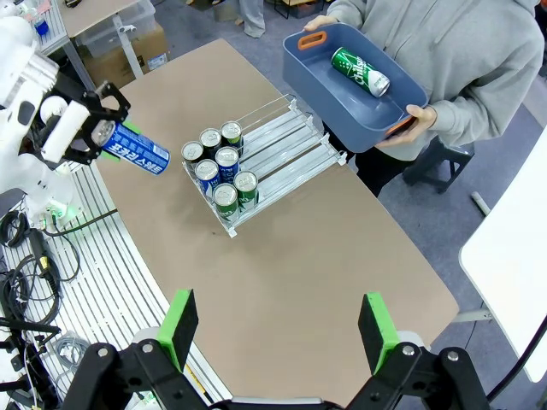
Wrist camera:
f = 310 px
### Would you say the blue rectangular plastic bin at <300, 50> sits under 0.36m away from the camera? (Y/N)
N

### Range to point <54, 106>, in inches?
Maybe 11.7in.

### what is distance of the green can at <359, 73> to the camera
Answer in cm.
Roughly 60.4cm.

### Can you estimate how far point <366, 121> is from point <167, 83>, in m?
Estimated: 0.670m.

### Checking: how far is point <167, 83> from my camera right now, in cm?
Maybe 92.1cm.

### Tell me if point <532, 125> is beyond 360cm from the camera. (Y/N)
N

